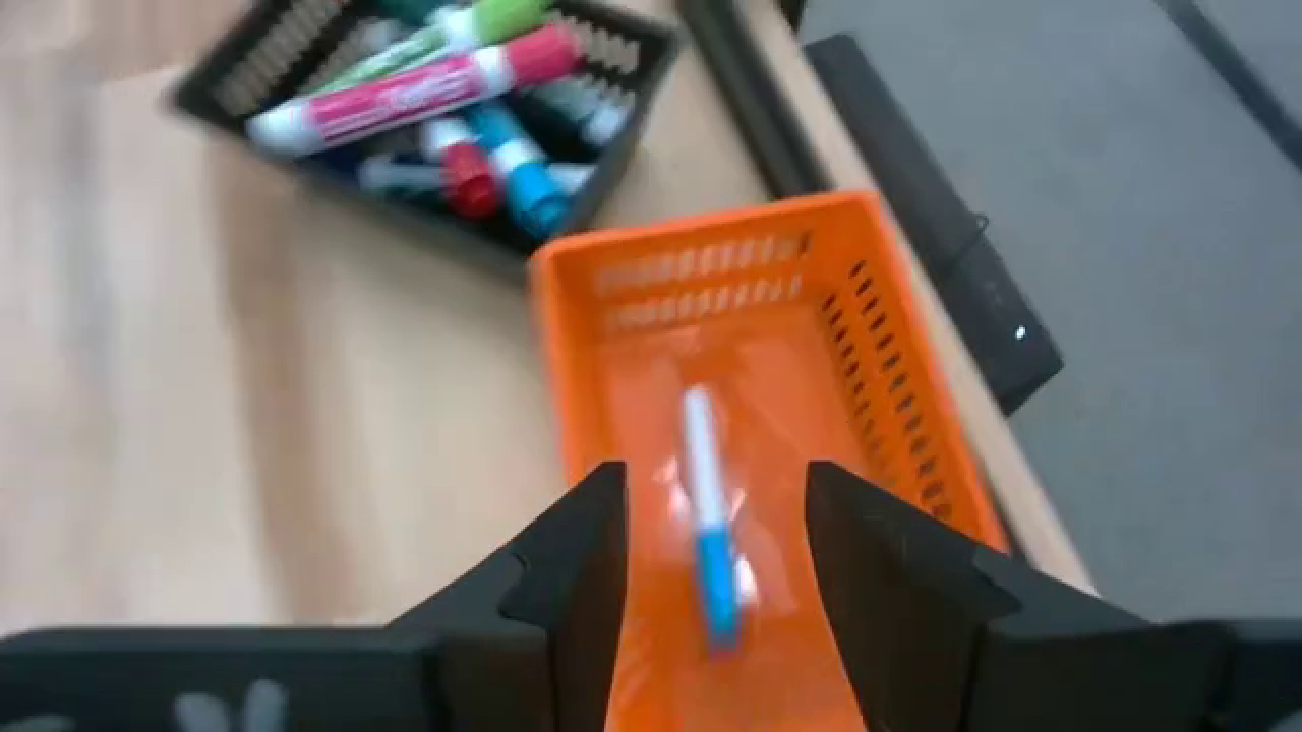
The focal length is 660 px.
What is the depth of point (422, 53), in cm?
24.3
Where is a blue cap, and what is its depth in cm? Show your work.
Pixel: (719, 586)
Edge pixels: (710, 529), (727, 645)
Size in the image = sqrt((727 - 710)**2 + (645 - 529)**2) = 117 px
True size ~ 3.7 cm
Distance from the camera = focal length * true size / size in the image = 660 * 3.7 / 117 = 20.9 cm
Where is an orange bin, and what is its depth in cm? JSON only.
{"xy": [725, 407], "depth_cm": 24.5}
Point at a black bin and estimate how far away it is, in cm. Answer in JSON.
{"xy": [440, 112], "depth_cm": 24.7}
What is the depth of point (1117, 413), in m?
1.106
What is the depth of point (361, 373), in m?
0.253
